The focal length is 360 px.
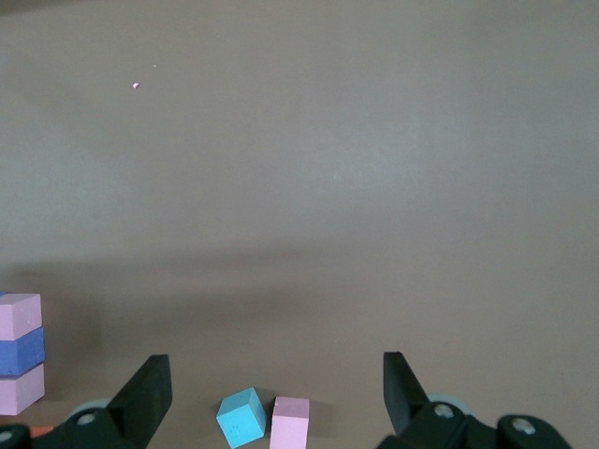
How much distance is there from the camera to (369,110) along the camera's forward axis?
1.954 feet

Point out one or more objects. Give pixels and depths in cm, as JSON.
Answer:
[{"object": "loose pink block", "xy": [289, 421], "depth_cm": 58.6}]

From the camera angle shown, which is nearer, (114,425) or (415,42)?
(114,425)

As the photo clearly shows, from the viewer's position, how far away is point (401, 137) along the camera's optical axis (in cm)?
59.7

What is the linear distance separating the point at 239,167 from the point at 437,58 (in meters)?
0.371

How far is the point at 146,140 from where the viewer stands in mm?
613

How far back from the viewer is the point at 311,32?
58.8 cm

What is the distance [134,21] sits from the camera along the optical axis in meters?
0.597

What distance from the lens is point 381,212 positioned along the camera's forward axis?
1.996 ft

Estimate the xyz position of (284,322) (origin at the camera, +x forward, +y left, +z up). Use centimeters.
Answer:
(63.0, 3.1, -16.7)

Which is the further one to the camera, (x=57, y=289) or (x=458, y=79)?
(x=57, y=289)

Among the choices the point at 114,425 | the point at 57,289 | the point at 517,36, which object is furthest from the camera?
the point at 57,289

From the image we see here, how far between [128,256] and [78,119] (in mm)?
250

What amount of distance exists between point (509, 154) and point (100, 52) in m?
0.703

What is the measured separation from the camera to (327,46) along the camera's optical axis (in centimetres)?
58.9

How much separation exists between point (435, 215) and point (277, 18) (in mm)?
417

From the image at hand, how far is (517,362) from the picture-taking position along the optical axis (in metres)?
0.621

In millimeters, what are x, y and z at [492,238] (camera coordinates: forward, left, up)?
(605, -321, -20)
